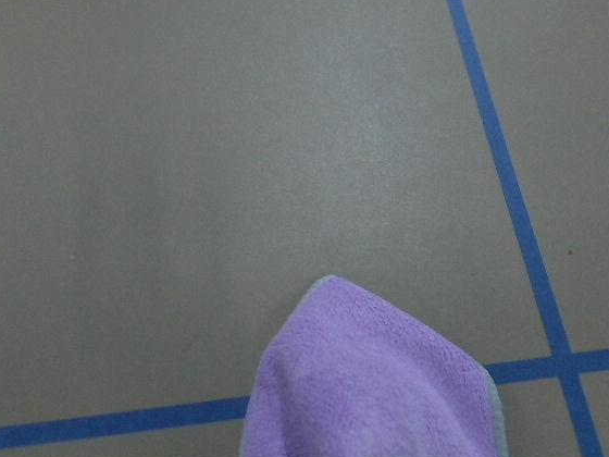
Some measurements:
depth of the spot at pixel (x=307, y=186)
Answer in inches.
11.4 inches.
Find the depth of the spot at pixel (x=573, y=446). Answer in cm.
23.3 centimetres.
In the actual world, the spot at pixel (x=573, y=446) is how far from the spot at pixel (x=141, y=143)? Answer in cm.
28.1 centimetres.
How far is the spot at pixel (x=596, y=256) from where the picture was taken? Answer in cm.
27.0 centimetres.
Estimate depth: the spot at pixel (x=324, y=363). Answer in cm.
21.3 centimetres.
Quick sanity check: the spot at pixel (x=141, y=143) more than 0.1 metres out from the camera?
Yes.
